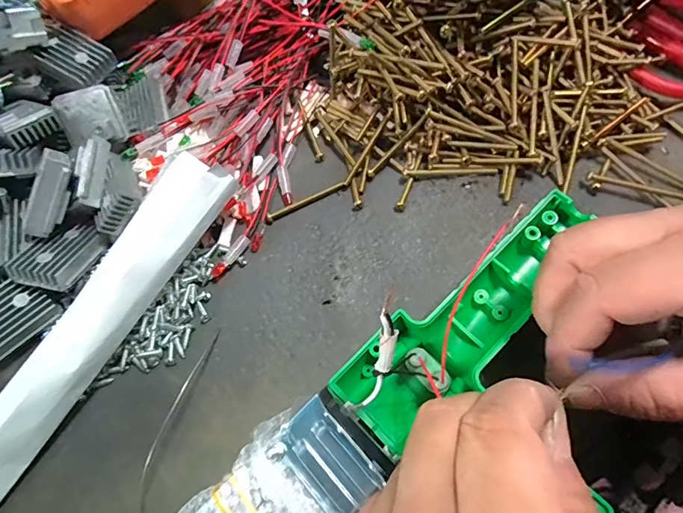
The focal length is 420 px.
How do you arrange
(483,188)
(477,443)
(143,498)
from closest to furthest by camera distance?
(477,443) → (143,498) → (483,188)

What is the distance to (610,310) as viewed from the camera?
0.449 feet

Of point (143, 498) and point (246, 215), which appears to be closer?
point (143, 498)

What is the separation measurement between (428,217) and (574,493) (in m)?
0.155

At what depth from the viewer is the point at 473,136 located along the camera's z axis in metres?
0.252

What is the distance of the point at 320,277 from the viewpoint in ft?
0.798

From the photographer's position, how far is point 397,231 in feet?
0.811

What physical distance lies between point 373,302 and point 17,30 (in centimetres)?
26.1

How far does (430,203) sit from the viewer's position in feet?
0.823

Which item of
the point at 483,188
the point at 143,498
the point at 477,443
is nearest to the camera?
the point at 477,443

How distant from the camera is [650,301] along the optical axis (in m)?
0.131

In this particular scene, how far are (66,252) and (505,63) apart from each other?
28.6 cm

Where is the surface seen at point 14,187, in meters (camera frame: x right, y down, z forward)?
(-0.202, -0.043, 0.257)

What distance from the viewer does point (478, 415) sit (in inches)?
4.77

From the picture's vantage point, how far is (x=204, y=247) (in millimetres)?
255

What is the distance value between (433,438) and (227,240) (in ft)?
0.579

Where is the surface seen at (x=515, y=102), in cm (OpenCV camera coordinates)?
(10.3, -9.1, 24.6)

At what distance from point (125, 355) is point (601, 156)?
11.94 inches

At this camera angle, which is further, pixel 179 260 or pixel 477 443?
pixel 179 260

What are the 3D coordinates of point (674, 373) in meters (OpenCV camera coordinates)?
(0.112, 0.039, 0.140)

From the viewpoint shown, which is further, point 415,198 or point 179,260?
point 415,198

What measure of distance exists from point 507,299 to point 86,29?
307 millimetres

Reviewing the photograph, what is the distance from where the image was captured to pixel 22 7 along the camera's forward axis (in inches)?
9.40
